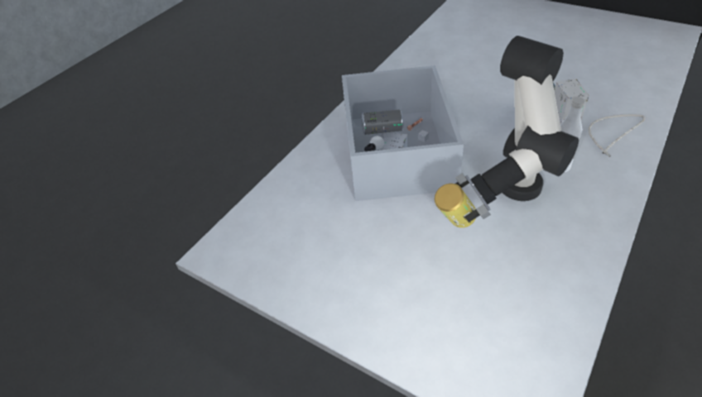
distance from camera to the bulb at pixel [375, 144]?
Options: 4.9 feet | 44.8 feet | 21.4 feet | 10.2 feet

4.9 feet

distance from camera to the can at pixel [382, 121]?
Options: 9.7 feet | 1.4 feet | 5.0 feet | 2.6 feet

5.0 feet

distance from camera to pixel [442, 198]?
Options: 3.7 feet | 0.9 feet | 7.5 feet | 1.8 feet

3.7 feet

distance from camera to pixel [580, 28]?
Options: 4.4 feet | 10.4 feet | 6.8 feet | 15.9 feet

6.8 feet

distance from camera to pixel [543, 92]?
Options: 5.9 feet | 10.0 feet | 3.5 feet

3.5 feet

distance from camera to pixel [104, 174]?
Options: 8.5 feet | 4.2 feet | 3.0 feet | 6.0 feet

8.5 feet

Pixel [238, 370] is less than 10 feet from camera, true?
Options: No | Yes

Yes

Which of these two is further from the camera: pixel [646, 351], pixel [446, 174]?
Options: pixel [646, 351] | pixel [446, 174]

pixel [646, 351]

